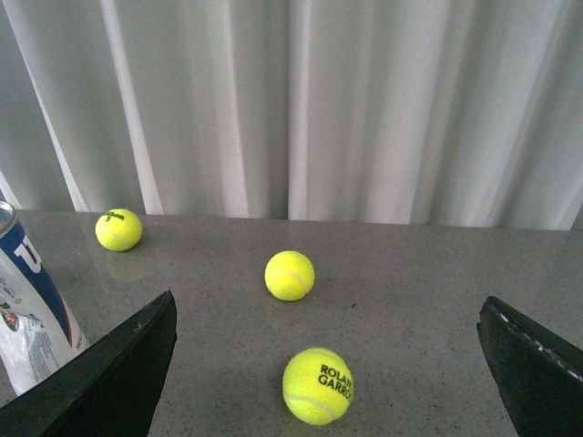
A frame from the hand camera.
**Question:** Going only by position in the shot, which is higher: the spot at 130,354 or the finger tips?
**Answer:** the finger tips

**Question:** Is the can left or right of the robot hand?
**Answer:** left

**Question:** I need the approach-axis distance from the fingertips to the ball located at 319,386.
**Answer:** 5.2 inches

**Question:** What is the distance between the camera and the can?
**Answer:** 11.1 inches

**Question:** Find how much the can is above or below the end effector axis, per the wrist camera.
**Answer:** 5.9 inches down

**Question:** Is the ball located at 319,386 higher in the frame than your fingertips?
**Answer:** no

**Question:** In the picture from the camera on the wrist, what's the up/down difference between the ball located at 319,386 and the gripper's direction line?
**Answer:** 8.7 inches down

